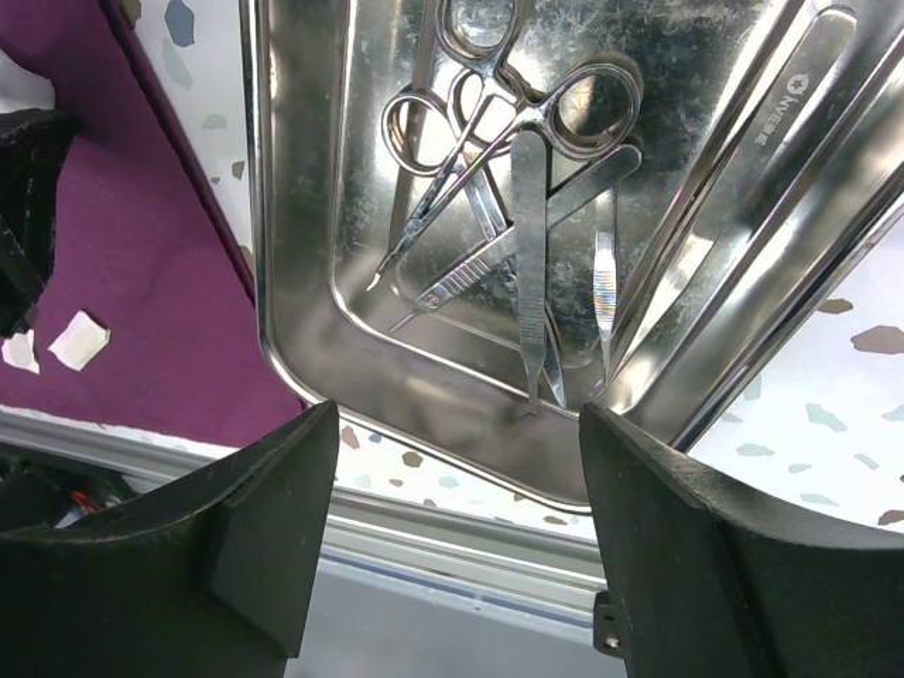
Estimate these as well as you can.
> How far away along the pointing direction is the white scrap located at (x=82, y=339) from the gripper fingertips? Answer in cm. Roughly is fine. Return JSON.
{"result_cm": 14}
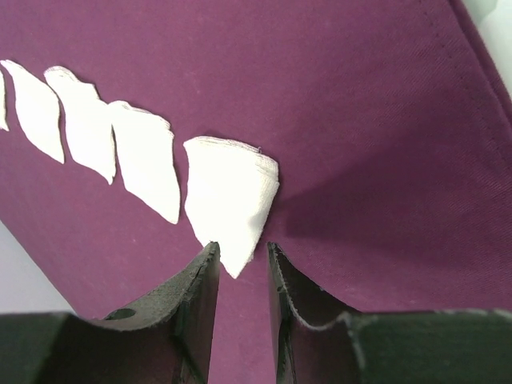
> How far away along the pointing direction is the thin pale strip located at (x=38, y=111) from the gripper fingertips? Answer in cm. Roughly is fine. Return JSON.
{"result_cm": 12}
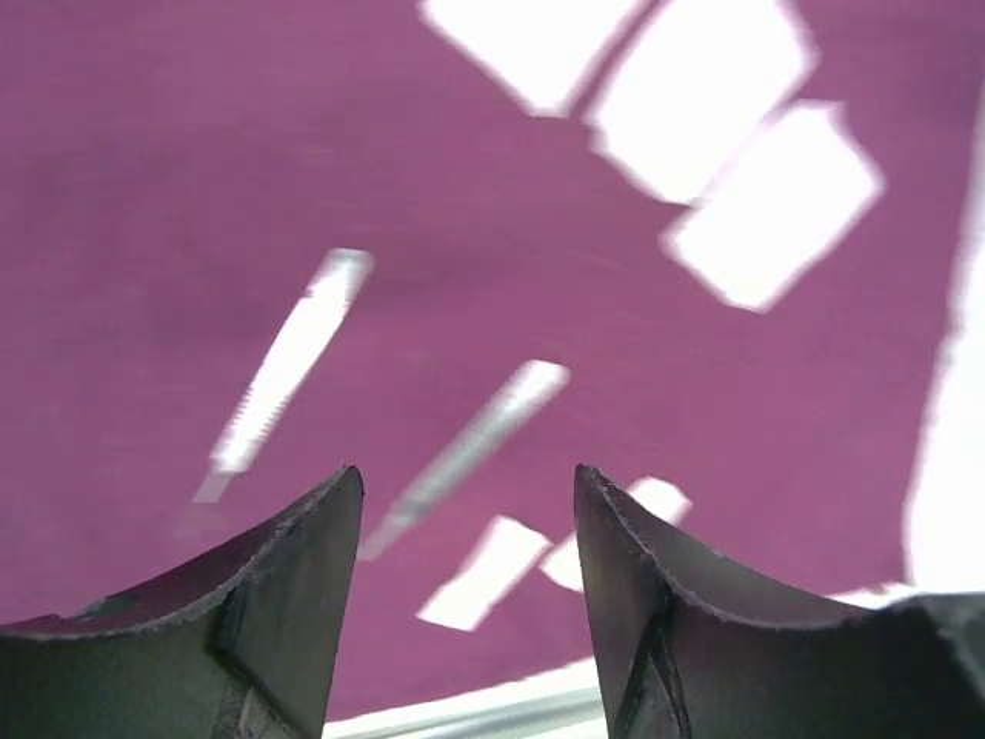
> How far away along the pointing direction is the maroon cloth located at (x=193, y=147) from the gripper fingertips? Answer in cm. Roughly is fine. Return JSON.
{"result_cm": 10}
